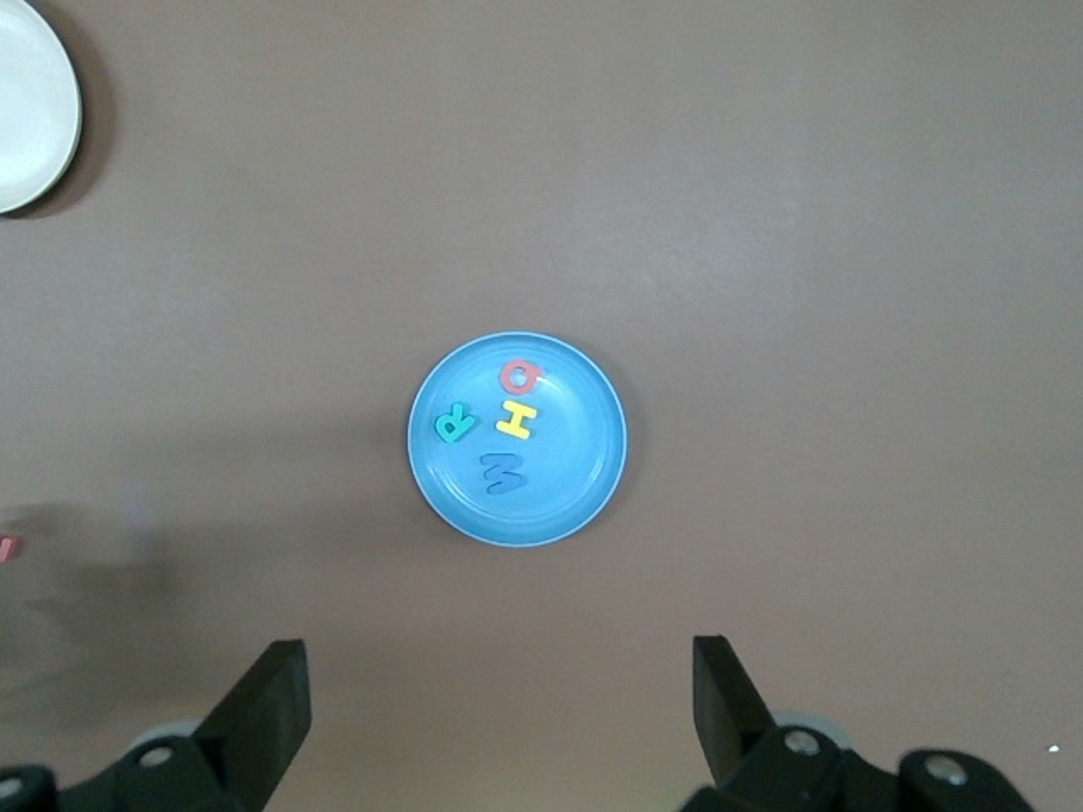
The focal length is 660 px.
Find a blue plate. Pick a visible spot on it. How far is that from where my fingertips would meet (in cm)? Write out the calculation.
Where the fingertips would meet: pixel (502, 647), depth ~ 16.4 cm
Blue plate: pixel (516, 444), depth ~ 60.9 cm
Forward = object depth - fingertip depth = 60.9 - 16.4 = 44.5 cm
Right of the fingertips ~ -1.5 cm
Down from the fingertips ~ -2.7 cm
Total distance = sqrt(forward**2 + right**2 + down**2) = sqrt(44.5**2 + (-1.5)**2 + (-2.7)**2) = 44.6 cm
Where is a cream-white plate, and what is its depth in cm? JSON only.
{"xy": [39, 88], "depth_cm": 57.8}
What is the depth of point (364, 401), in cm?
61.3
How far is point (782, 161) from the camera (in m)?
0.574
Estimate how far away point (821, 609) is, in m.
0.627
